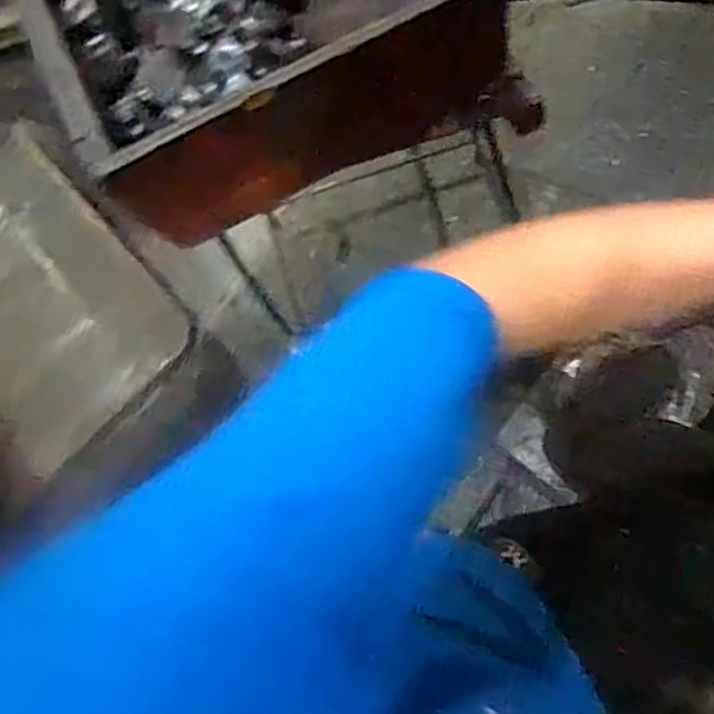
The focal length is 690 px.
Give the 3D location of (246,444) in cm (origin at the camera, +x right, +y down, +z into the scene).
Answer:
(-3.6, 2.8, 26.7)

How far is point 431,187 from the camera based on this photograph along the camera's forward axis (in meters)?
0.739

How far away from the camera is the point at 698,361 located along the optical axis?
1050 mm

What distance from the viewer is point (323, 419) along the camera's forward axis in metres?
0.291

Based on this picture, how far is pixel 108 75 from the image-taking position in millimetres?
613

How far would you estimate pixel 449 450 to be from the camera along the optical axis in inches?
12.73

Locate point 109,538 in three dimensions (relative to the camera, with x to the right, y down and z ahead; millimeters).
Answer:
(-66, 48, 224)

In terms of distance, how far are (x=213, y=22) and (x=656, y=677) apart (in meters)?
0.683

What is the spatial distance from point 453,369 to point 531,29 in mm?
1364

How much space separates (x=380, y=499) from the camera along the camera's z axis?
310 millimetres

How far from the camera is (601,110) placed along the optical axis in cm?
135.5

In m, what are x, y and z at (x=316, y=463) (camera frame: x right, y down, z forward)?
(-0.012, 0.038, 0.292)

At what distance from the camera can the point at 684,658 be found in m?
0.594

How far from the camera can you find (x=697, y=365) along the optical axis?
104.4cm
